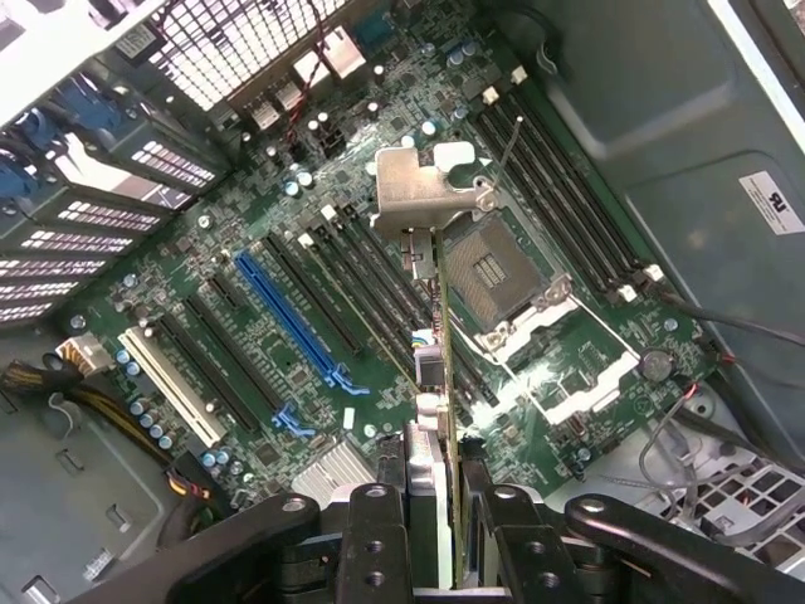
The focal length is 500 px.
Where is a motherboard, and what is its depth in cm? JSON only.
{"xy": [264, 327], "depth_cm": 30.7}
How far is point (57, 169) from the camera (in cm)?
19.1
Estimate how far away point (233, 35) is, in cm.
21.7
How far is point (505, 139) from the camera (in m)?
0.300
